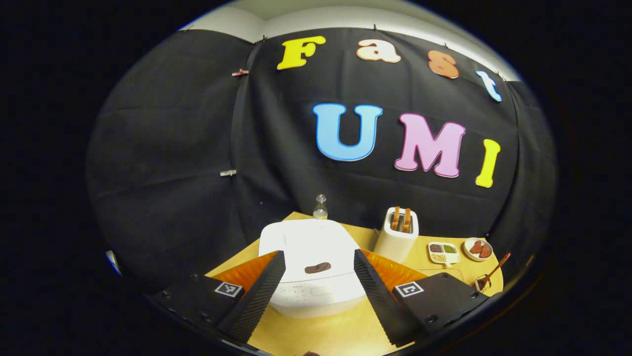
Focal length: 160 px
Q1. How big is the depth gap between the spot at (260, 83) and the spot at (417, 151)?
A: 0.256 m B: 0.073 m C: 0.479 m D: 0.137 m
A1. D

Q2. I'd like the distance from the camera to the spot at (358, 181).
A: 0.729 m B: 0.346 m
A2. A

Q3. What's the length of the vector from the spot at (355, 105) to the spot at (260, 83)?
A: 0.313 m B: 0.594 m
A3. B

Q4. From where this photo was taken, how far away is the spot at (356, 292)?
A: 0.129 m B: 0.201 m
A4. B

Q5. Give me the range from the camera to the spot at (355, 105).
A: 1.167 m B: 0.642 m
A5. B

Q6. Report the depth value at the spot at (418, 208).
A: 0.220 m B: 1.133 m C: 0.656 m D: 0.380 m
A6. C

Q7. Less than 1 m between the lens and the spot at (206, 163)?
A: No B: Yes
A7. B

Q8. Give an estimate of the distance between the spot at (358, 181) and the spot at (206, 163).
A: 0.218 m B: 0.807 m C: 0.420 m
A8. B

